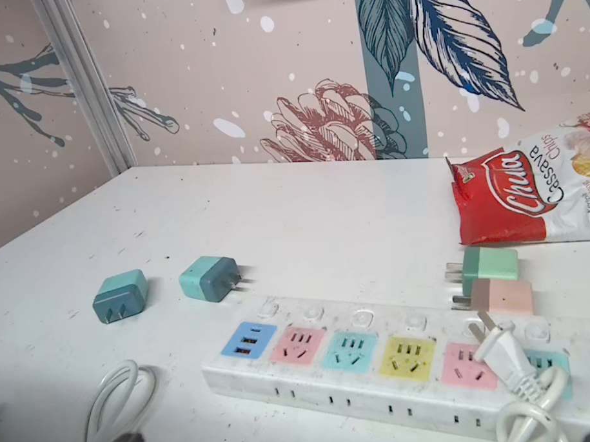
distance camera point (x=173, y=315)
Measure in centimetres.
46.2 cm

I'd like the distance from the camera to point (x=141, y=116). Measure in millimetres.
904 mm

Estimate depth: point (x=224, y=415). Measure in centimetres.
33.8 cm

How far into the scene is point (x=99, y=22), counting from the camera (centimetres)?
83.8 cm

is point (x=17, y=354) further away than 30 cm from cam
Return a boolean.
True

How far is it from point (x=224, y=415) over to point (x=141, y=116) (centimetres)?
69.7 cm

